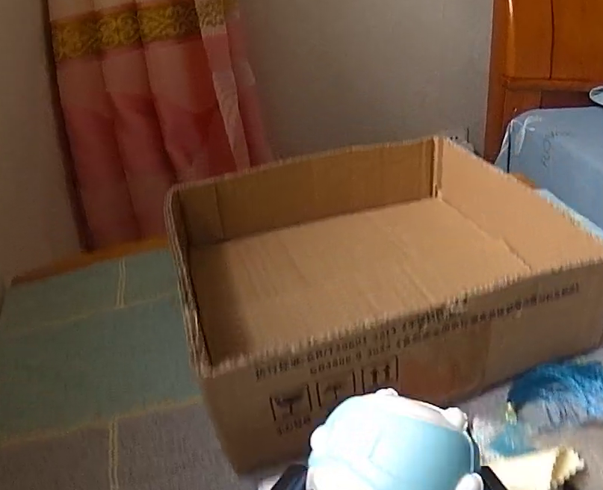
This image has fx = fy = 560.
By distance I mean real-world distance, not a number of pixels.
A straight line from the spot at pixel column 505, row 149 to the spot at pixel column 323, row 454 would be 49 inches long.
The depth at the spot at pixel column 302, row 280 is 17 inches.
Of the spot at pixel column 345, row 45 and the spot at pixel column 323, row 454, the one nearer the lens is the spot at pixel column 323, row 454.
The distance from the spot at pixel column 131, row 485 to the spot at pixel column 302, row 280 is 8 inches.
